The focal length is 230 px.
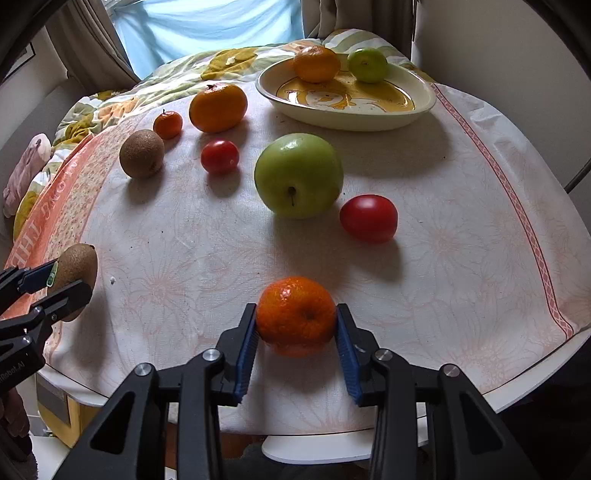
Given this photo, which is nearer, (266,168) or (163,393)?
(163,393)

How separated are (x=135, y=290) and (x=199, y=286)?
58 millimetres

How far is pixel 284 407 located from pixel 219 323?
6.1 centimetres

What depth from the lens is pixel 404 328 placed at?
0.115m

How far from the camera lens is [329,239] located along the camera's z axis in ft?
0.483

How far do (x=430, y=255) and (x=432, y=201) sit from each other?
0.048m

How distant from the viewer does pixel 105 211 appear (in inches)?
7.36

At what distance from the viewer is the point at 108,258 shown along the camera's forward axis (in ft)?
0.514

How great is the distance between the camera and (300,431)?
0.293 ft

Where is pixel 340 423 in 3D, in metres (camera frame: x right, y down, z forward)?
(0.023, 0.093, 0.090)

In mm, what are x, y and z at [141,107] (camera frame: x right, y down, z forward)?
(-626, -552, 686)

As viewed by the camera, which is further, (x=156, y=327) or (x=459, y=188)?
(x=459, y=188)

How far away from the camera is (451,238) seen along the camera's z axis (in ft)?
0.458

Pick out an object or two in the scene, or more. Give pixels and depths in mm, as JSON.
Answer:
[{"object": "small mandarin", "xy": [296, 315], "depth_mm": 96}, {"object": "big green apple", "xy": [299, 175], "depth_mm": 121}, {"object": "small green apple", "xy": [367, 65], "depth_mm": 215}, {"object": "cream dish", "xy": [356, 119], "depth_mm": 166}, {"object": "larger tomato", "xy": [368, 218], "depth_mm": 127}]

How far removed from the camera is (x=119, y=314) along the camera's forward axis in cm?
13.1

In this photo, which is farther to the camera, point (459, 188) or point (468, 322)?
point (459, 188)

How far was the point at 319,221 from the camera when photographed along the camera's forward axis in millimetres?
154

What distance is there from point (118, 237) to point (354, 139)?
23.2 cm
